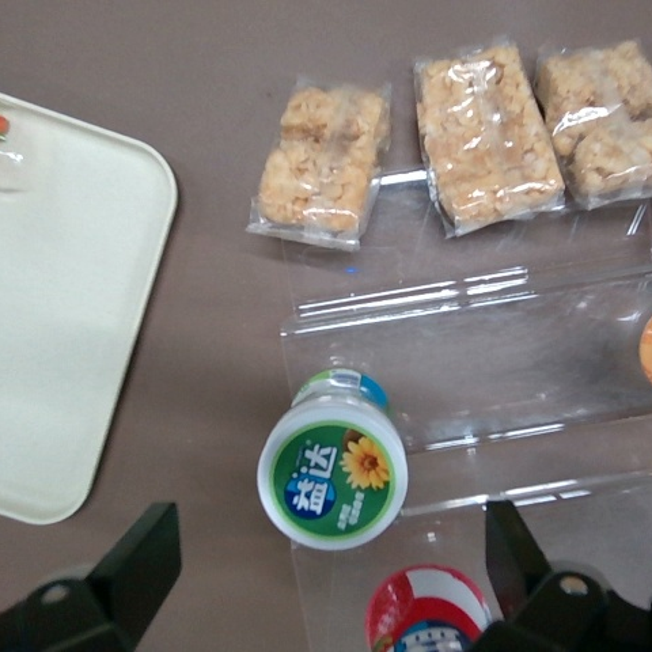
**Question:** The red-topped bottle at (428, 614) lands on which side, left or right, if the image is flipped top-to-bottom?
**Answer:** Right

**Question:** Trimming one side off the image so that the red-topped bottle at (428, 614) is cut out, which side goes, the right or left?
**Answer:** Right

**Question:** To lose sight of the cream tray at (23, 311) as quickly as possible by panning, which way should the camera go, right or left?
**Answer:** Right

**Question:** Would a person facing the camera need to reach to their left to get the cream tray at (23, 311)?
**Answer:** No

